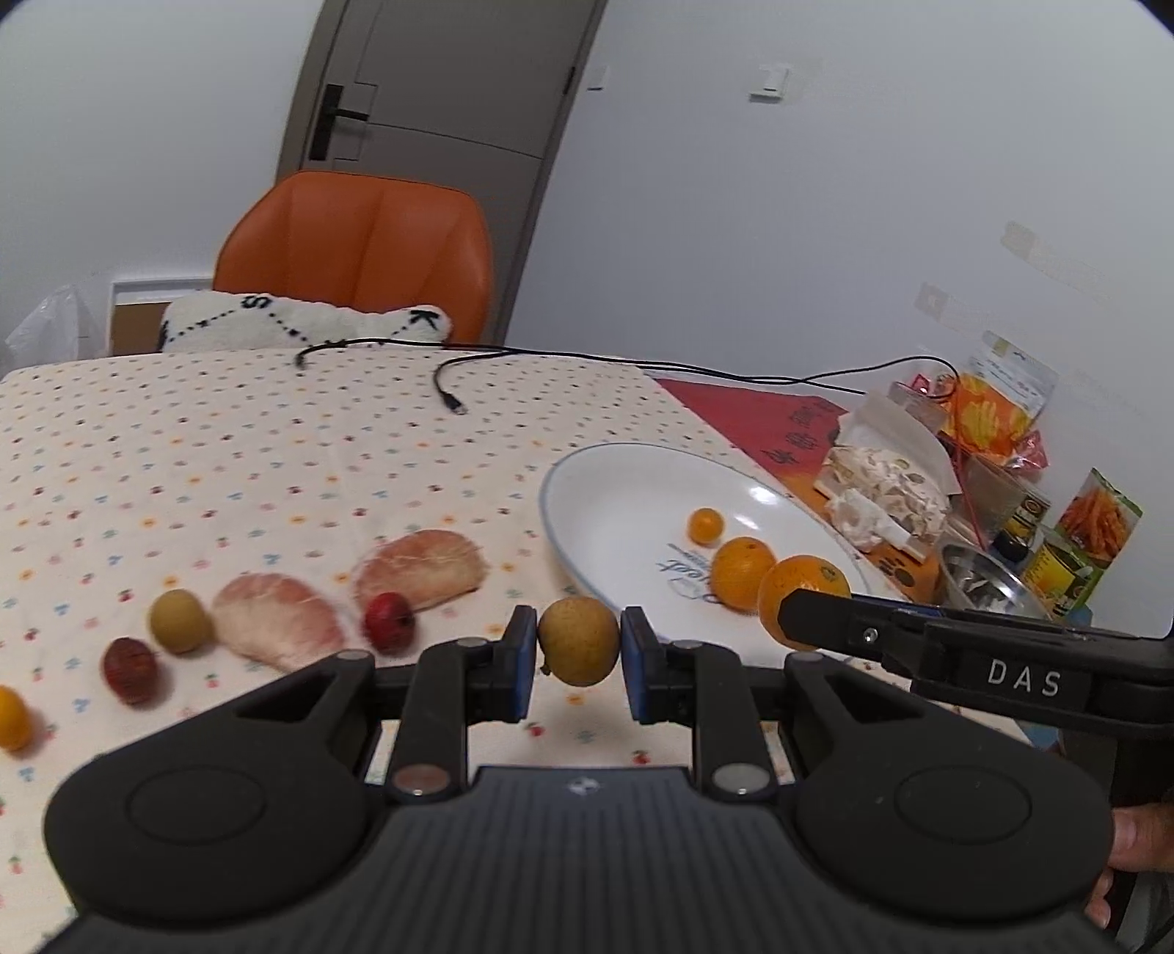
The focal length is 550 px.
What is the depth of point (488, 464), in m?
0.377
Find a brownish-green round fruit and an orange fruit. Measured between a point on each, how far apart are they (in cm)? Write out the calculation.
Brownish-green round fruit: pixel (577, 627), depth ≈ 14.3 cm
Orange fruit: pixel (739, 564), depth ≈ 29.6 cm
Difference in the image plane ≈ 8.9 cm
Depth difference = 29.6 − 14.3 = 15.3 cm
Straight-line distance = √(difference in the image plane² + depth difference²) = √(8.9² + 15.3²) = 17.7 cm
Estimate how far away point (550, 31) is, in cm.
131.8
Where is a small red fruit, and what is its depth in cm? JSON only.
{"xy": [389, 621], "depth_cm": 21.3}
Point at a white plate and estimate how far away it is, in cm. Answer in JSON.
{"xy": [617, 505], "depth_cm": 35.3}
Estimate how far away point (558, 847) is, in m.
0.048
